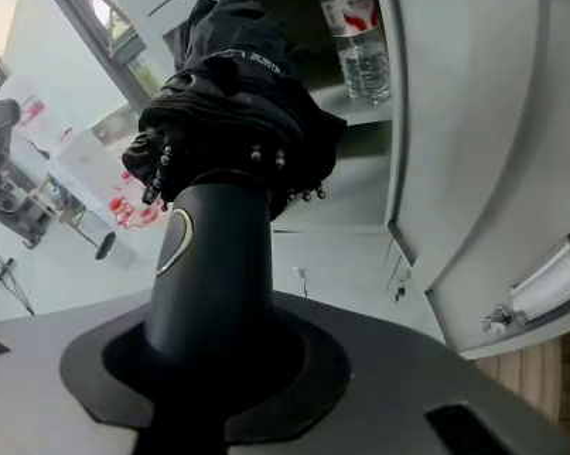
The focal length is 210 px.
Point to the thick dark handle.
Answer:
(207, 267)

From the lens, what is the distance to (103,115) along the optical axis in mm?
1140

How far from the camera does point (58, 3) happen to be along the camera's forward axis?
0.298 m

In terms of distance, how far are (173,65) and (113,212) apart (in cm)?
93.5

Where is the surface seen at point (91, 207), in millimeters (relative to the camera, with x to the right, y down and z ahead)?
(-1223, -72, 1012)

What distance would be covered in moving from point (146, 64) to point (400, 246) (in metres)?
1.529

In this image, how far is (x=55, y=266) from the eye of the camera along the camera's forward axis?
5.405 ft

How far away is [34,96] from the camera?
1.472ft

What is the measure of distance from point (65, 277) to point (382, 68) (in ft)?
9.236

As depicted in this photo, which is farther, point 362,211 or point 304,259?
point 304,259

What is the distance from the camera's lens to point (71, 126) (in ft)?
2.309

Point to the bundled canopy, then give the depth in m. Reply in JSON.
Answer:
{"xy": [241, 112], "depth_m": 0.088}

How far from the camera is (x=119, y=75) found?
0.790 metres

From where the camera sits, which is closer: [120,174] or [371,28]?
[371,28]

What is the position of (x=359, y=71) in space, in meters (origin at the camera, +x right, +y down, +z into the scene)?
(0.120, -0.209, 0.258)

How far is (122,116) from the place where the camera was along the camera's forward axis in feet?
3.766

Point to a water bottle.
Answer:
[364, 48]

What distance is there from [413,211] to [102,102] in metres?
1.910

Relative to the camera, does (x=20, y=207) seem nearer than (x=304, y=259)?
No

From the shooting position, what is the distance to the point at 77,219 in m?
1.295
